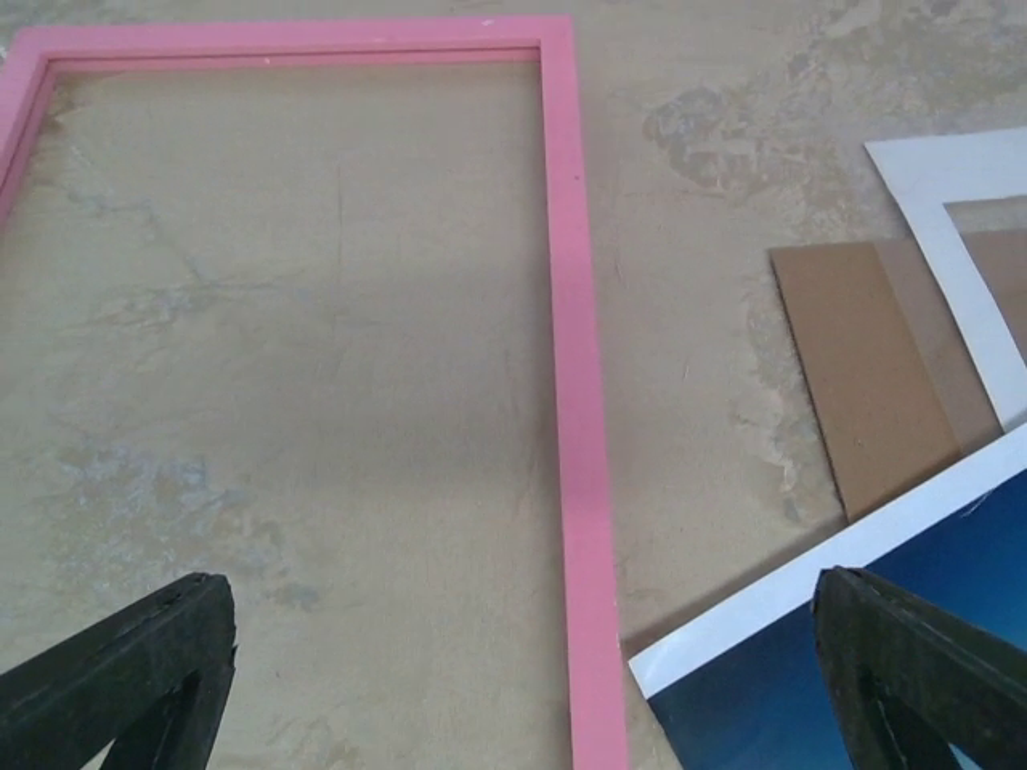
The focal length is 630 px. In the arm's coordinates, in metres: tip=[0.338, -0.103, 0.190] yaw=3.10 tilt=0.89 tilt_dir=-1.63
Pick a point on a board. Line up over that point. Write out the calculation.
Board: pixel (867, 371)
Going straight down, the gripper lands at: (518, 655)
Gap right in the image ≈ 0.169 m
Gap up in the image ≈ 0.123 m
Image right, in the arm's axes = (cos(yaw), sin(yaw)) = (cos(3.10), sin(3.10)) = (-0.999, 0.042)
Image up, in the arm's axes = (-sin(yaw), cos(yaw)) = (-0.042, -0.999)
Move = gap right · image right + gap up · image up = 0.169 · (-0.999, 0.042) + 0.123 · (-0.042, -0.999) = (-0.174, -0.116) m
New position = tip + move = (0.338, -0.103) + (-0.174, -0.116) = (0.164, -0.219) m
Distance to move = √((-0.174)² + (-0.116)²) = 0.209 m
Lined up before moving (within 0.02 m)? 0.209 ≥ 0.02, so no
